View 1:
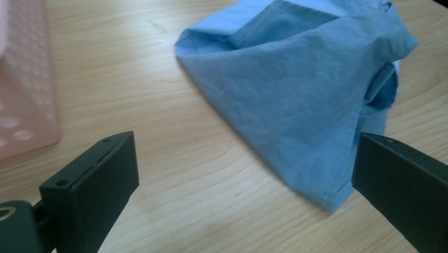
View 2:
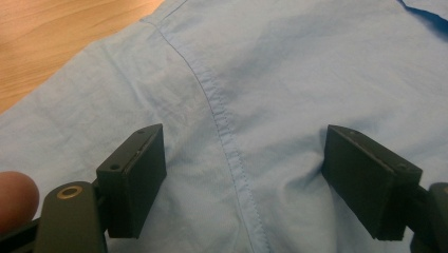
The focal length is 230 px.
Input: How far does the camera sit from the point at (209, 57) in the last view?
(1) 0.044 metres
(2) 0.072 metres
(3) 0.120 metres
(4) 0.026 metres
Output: (3)
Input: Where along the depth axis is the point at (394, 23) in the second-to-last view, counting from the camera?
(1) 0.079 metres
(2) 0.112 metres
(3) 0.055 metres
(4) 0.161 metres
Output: (4)
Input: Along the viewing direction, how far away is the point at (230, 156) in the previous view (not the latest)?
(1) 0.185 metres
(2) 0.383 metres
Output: (1)
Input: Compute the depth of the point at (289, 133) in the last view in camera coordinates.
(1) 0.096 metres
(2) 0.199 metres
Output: (1)
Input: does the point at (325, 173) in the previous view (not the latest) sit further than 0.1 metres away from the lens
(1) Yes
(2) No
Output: (1)
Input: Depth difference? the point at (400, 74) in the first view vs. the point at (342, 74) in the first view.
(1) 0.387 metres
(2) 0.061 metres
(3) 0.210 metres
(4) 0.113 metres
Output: (4)
